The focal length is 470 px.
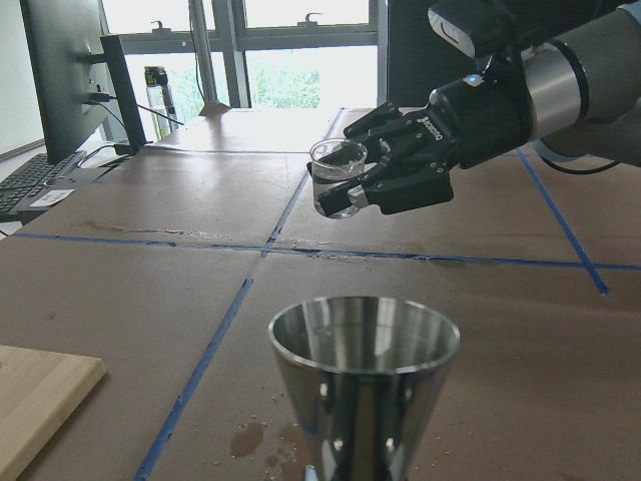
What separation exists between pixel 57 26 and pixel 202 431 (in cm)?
83.8

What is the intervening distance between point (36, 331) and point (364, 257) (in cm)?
37.9

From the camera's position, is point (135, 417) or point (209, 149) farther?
point (209, 149)

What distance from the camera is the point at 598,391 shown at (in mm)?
388

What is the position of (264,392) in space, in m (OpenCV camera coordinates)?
(-0.049, 0.130, 0.405)

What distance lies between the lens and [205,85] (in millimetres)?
1280

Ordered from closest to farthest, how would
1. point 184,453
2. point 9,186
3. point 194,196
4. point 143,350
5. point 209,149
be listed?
point 184,453 → point 143,350 → point 194,196 → point 209,149 → point 9,186

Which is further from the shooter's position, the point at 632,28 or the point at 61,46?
the point at 61,46

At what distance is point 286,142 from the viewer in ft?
3.440

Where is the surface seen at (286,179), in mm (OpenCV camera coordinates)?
(-62, -115, 849)

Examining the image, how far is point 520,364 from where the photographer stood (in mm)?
419

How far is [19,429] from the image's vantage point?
1.175 feet

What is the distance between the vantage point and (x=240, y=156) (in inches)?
38.47

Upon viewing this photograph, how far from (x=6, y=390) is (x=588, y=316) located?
549 mm

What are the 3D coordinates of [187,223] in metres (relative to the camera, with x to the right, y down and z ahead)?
(-0.201, -0.029, 0.704)

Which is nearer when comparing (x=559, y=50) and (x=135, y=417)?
(x=559, y=50)

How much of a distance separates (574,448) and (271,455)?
0.735 ft

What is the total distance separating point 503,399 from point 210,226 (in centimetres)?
46.7

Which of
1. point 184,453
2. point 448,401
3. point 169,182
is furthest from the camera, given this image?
point 169,182

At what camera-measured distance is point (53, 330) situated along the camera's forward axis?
0.494 metres

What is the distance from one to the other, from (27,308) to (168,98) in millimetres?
949

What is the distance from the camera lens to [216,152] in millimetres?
1006

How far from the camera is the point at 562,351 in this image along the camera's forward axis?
0.431 metres
